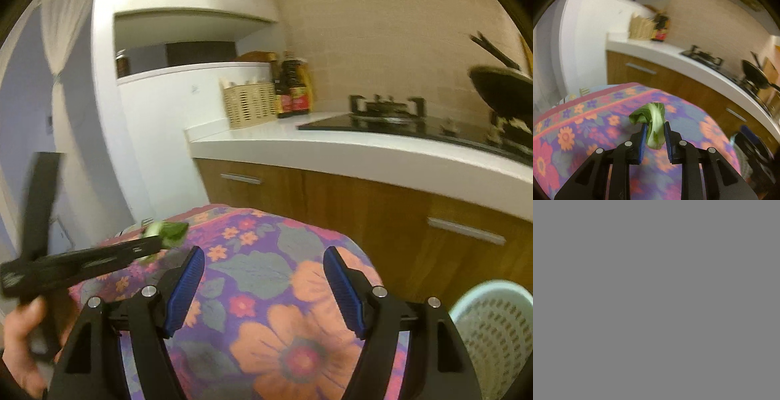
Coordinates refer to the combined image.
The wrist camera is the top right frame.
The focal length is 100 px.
[request] How much distance separates the camera from the spot at (635,24), in cm?
[reply] 40.9 centimetres
[request] i need the depth for the flowered tablecloth @ (578,123)
(Unit: cm)
[reply] 15.1 centimetres
[request] Guess how far the bok choy scrap @ (654,123) is from the lens. (Unit: cm)
[reply] 11.5 centimetres
[request] Please tell me whether the spot at (728,151) or the spot at (628,75) is farther from the camera.
[reply] The spot at (628,75)
[request] distance the spot at (728,151) and the bok choy scrap @ (654,123)
(Unit: cm)
[reply] 24.1 centimetres
